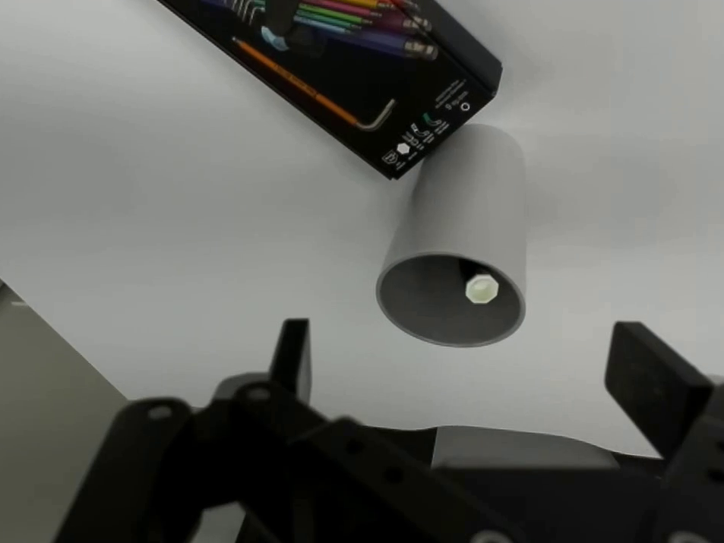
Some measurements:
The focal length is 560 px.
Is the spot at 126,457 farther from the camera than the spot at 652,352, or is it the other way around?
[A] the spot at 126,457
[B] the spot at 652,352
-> B
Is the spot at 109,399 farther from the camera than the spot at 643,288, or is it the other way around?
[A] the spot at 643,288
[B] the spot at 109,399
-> B
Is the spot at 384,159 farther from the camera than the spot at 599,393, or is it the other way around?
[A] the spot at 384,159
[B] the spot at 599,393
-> B
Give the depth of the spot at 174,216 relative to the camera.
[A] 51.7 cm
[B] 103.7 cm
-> A
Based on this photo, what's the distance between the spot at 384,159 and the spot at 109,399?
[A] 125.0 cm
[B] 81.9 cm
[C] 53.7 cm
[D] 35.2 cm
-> A
